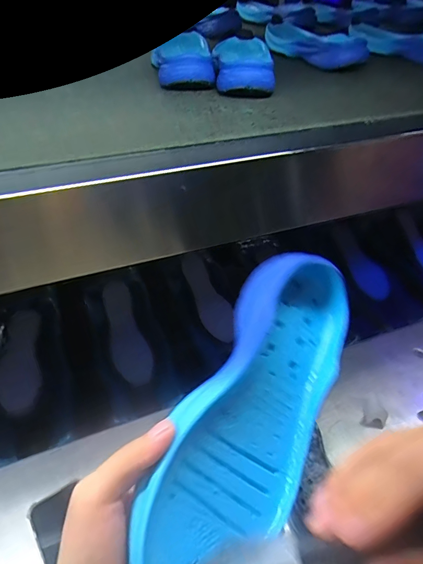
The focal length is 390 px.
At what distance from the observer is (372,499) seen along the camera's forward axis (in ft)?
0.552

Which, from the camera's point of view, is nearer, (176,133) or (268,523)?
(268,523)

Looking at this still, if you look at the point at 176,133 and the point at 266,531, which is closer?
the point at 266,531

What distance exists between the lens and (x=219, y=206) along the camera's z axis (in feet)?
2.566

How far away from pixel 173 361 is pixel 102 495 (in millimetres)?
520

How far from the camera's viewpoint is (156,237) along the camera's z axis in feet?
2.718

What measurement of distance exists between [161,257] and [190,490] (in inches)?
25.93

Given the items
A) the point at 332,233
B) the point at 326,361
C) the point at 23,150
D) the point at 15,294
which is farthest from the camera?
the point at 332,233

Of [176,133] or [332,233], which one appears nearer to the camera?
[176,133]

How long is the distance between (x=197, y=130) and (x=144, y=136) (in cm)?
5.8

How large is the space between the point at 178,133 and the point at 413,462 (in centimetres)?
36.2

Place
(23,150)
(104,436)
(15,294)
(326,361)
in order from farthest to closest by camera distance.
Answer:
(15,294), (104,436), (23,150), (326,361)

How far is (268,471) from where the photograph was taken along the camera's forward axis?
24.2 centimetres

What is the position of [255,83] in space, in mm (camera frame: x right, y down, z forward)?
(55, -248, 491)

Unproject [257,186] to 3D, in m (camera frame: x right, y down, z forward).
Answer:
(0.094, -0.198, 0.807)

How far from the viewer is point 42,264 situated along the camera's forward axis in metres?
0.797

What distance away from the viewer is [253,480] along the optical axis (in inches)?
9.24

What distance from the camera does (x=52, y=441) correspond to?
617mm

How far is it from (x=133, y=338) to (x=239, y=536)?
0.527 m

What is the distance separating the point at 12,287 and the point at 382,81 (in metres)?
0.771

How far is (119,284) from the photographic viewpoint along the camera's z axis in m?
0.776

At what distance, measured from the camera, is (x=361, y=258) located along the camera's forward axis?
976mm

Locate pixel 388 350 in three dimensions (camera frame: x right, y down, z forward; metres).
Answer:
(0.340, 0.131, 0.750)
